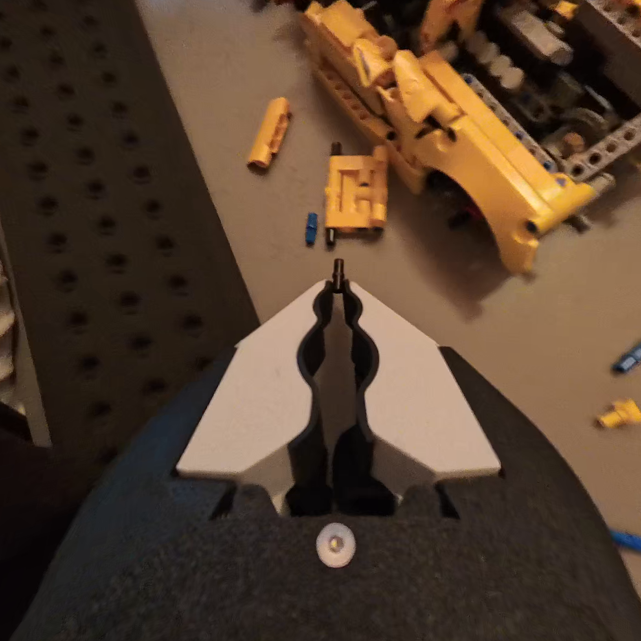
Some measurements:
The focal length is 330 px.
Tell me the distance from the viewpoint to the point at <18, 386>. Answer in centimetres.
18.7 cm
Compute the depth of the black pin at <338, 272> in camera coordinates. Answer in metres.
0.148 m
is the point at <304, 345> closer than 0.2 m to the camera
yes
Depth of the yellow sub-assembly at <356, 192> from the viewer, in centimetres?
16.9 cm
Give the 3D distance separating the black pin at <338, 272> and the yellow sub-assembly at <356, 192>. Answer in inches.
2.0 in
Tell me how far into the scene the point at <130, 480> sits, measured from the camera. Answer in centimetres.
6.5 cm
